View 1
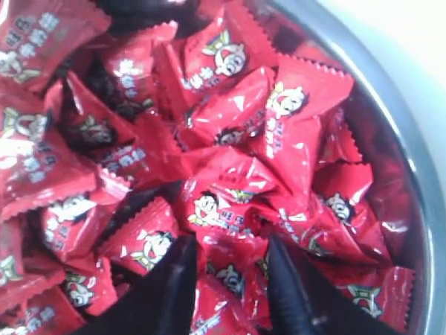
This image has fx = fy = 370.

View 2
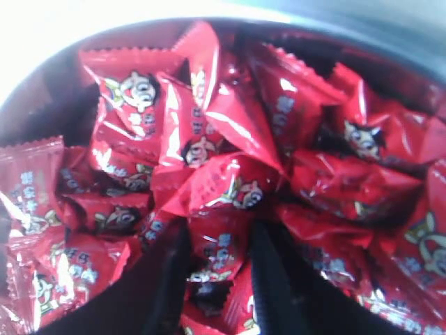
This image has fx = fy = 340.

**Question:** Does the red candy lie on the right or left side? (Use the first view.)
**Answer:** left

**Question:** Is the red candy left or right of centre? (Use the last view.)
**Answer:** right

